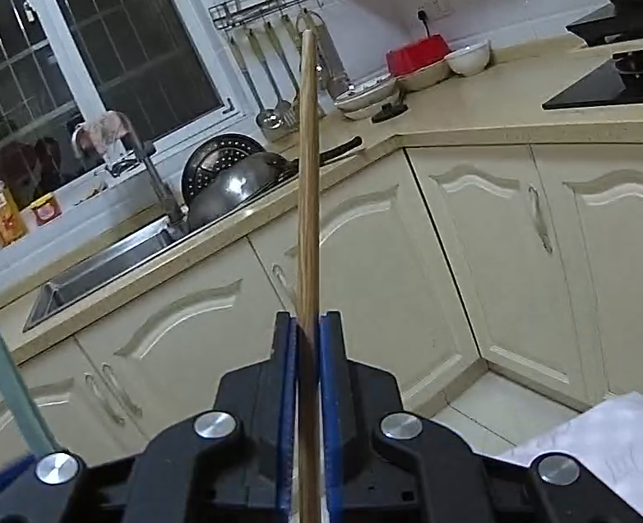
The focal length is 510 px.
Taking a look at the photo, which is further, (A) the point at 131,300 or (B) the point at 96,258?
(B) the point at 96,258

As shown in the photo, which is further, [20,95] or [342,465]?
[20,95]

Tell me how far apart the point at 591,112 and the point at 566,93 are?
14.1 centimetres

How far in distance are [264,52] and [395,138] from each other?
26.84 inches

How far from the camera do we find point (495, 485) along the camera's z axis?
0.074 meters

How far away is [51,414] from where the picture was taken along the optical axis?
963 mm

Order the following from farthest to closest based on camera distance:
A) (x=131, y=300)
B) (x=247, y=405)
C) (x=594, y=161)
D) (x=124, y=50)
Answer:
1. (x=124, y=50)
2. (x=131, y=300)
3. (x=594, y=161)
4. (x=247, y=405)

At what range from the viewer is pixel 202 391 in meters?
1.099

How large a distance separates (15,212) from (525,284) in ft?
4.792

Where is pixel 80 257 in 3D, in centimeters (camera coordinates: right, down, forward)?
(-73.9, 0.3, 144.0)

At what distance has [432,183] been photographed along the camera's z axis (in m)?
1.174

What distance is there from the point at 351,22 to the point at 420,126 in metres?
0.770

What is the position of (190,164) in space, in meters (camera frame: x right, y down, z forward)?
(-0.360, -0.261, 1.343)

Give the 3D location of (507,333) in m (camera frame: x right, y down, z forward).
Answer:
(0.485, 0.196, 1.262)

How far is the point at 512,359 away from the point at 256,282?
0.730 m

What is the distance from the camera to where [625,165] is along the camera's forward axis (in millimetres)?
671

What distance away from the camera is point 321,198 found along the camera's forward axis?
3.734 feet

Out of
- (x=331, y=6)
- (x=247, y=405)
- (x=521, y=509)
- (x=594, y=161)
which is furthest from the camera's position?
(x=331, y=6)

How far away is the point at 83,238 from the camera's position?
4.841ft

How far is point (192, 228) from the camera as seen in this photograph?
1.237 metres

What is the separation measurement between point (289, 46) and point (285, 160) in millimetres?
610

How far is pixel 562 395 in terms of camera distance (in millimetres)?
1189

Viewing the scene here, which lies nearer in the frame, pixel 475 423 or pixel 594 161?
pixel 594 161
